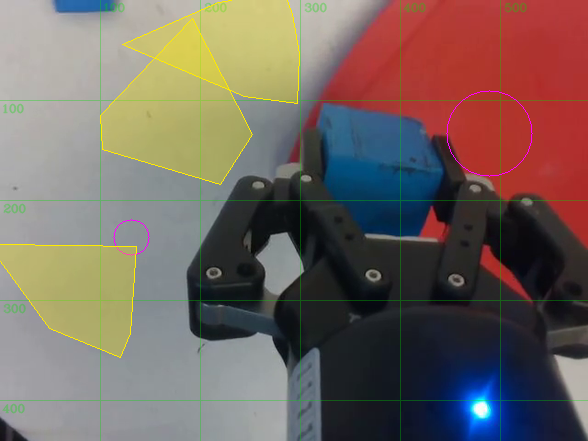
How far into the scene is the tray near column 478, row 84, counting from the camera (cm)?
37.3
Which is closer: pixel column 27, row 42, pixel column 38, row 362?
pixel column 27, row 42
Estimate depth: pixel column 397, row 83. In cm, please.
36.7
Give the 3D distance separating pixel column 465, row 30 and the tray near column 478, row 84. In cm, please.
3.9
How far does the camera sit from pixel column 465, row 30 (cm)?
34.9
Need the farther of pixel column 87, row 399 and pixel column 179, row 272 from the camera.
pixel column 87, row 399
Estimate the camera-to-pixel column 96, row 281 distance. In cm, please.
46.2
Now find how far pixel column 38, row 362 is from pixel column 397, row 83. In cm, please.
40.7
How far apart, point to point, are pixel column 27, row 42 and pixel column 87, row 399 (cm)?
37.1
